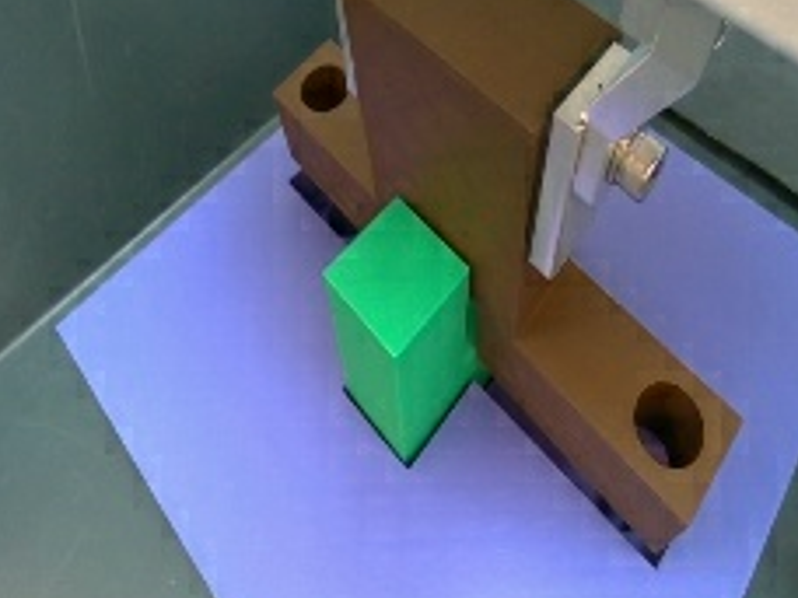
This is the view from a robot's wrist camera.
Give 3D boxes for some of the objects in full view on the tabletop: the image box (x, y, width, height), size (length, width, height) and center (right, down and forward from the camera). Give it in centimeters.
1. green rectangular block: [326, 199, 157, 266]; [3.6, 3.5, 10.7]; [0.3, 2.1, 20.0] cm

